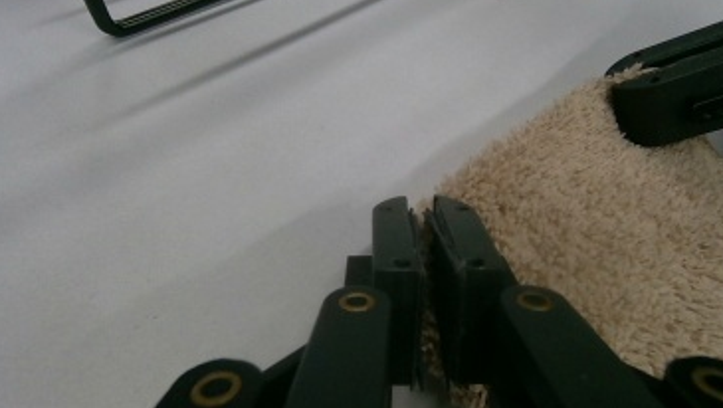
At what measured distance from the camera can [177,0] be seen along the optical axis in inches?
5.35

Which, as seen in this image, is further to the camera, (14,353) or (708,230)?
(708,230)

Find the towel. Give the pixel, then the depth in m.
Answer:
(632, 240), 0.104 m

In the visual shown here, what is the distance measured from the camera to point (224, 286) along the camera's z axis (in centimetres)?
10.3

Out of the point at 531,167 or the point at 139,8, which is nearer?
the point at 531,167

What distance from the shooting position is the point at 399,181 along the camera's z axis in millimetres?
126

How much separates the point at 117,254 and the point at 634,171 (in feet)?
0.452

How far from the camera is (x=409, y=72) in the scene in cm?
14.6

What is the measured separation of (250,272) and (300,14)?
91mm

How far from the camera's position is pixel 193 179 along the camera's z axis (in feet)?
0.371

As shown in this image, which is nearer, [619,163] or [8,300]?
[8,300]

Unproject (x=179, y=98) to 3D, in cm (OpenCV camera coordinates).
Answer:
(-5.1, -3.0, 12.3)

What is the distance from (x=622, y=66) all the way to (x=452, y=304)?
0.113m

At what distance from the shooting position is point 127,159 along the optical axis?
0.112 m

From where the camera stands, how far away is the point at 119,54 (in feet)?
0.411

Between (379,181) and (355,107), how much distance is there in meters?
0.026

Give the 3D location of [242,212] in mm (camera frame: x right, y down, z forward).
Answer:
(-30, 2, 112)

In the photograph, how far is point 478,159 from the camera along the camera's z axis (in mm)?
115
